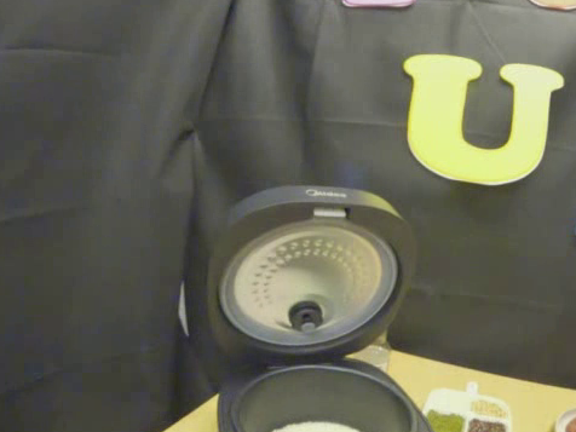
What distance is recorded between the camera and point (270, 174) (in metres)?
0.972

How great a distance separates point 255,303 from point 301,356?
4.49 inches

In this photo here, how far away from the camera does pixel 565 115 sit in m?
0.640

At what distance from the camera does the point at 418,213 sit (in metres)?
0.820

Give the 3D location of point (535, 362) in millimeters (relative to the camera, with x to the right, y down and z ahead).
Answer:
(566, 376, 698)

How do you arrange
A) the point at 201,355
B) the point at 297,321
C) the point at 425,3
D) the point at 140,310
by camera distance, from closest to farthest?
the point at 297,321 < the point at 425,3 < the point at 140,310 < the point at 201,355

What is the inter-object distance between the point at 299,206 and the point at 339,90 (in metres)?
0.621

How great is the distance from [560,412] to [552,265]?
0.363 meters

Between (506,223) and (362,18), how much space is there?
662mm

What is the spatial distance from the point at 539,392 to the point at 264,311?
0.649 meters

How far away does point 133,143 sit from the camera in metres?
0.887

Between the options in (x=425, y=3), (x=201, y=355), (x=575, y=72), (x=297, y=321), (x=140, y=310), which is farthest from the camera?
(x=201, y=355)

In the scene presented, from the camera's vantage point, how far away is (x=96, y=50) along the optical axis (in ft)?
2.495

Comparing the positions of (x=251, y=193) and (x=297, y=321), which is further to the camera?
(x=251, y=193)

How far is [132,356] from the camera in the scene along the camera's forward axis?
0.884 m

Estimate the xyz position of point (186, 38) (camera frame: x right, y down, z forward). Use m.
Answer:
(-0.305, -0.564, 0.950)

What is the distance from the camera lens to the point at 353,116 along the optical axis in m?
0.877

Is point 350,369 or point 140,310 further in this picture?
point 140,310

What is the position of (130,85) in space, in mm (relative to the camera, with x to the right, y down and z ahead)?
(-401, -372, 852)

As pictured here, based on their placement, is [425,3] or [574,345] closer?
[574,345]

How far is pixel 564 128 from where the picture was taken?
0.645 metres

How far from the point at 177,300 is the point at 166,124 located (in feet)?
1.719

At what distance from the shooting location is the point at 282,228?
0.394 m
